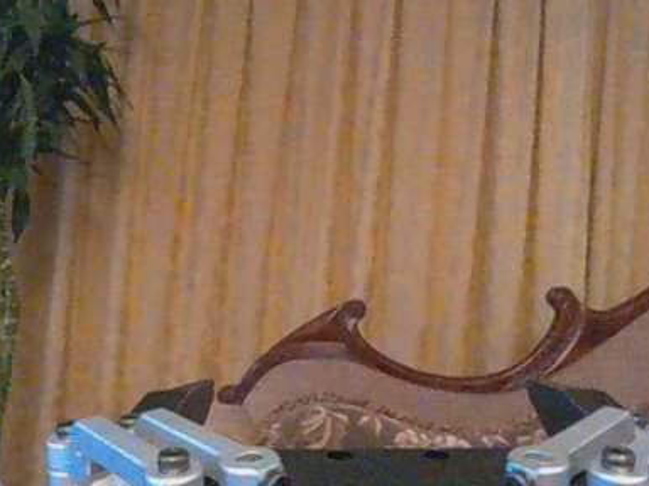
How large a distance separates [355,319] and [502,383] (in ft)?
1.397

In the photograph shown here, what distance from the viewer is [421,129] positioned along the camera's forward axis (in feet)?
7.582

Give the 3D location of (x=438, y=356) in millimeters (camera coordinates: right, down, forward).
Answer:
(397, 396, 2309)

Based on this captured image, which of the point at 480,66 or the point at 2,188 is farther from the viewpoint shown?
the point at 480,66

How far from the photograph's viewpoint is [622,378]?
169.6 centimetres

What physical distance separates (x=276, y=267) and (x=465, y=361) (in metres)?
0.734

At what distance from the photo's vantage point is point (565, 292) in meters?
1.782

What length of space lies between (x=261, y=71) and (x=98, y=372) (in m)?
1.201

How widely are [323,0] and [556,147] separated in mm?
963

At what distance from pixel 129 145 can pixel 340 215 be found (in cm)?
78.8

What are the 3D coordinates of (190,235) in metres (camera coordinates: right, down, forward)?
(-0.475, -0.027, 2.371)

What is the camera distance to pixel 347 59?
7.657 ft

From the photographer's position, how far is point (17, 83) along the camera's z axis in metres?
1.673

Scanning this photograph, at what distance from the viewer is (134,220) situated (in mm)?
2369

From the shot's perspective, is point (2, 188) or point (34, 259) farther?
point (34, 259)

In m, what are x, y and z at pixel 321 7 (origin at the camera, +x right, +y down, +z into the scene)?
(-0.008, -0.835, 2.348)

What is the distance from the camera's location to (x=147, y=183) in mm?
2368

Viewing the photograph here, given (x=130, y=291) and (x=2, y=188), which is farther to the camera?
(x=130, y=291)

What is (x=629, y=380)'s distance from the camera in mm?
1688

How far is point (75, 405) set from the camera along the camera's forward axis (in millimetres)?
2330

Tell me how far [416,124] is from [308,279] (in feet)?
2.163
